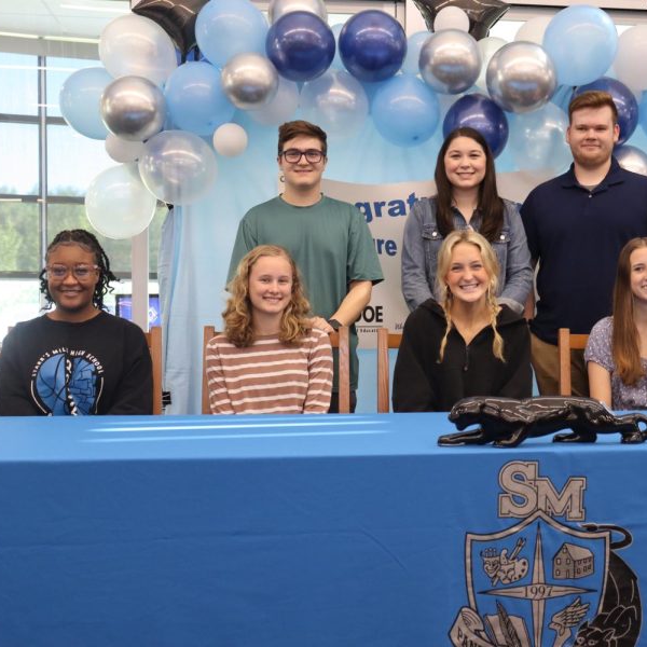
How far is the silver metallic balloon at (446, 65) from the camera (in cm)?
323.6
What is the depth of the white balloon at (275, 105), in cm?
334.2
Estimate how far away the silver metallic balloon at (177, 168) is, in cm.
324.8
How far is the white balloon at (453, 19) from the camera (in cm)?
347.5
